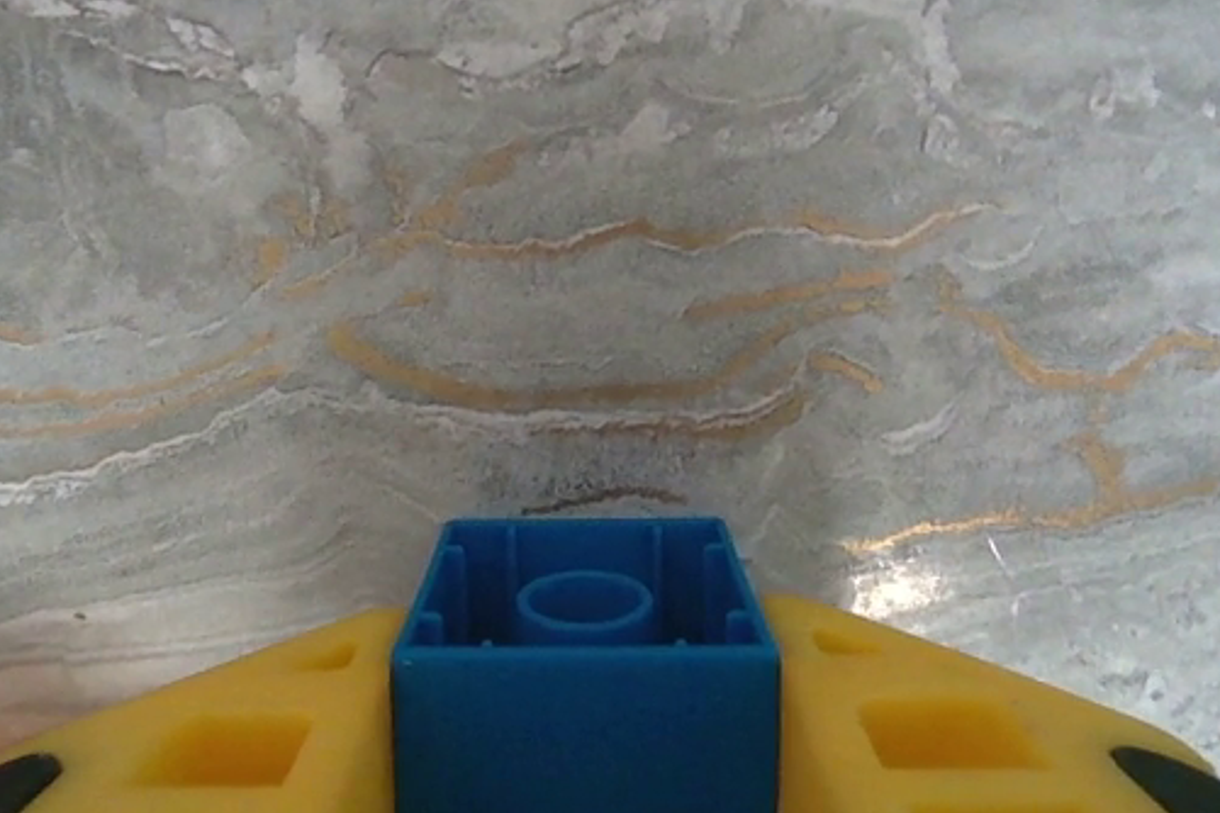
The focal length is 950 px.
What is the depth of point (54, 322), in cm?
10.6
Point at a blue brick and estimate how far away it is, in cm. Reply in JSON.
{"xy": [588, 663], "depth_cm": 7.8}
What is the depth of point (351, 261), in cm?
10.5
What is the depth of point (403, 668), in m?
0.076
